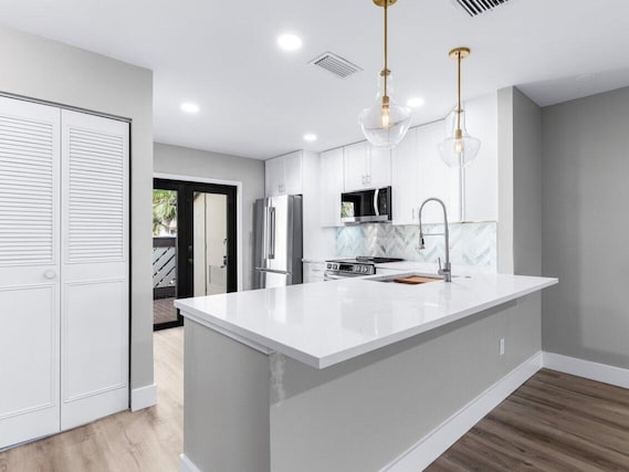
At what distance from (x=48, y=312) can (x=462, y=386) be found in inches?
102

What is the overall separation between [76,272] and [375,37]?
2415 mm

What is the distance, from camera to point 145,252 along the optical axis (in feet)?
8.74

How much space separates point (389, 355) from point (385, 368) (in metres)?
0.06

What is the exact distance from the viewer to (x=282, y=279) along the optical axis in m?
4.92

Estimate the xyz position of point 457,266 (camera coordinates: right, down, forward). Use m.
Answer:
(1.44, 0.31, 3.58)

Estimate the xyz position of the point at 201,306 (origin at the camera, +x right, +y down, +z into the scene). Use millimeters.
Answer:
(-489, 308, 1585)

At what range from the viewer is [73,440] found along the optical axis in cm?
224

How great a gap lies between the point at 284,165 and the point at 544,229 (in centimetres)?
338

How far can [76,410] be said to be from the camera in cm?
238

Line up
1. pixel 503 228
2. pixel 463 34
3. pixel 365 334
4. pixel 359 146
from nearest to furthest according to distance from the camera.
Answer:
pixel 365 334
pixel 463 34
pixel 503 228
pixel 359 146

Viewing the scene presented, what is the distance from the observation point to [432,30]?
212 centimetres

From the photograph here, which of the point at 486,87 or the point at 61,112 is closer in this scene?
the point at 61,112

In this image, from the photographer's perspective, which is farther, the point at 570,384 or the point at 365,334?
the point at 570,384

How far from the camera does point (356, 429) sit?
1516mm

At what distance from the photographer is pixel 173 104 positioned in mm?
3357

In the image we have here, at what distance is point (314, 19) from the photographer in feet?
6.65

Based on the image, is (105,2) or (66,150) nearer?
(105,2)

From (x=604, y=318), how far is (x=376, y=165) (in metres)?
2.68

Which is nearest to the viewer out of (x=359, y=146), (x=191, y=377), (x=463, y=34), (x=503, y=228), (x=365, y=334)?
(x=365, y=334)

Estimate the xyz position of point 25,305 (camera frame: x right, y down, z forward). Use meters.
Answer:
(-1.72, 0.42, 2.22)

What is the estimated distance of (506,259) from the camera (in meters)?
2.90

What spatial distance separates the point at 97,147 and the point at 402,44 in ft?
6.97
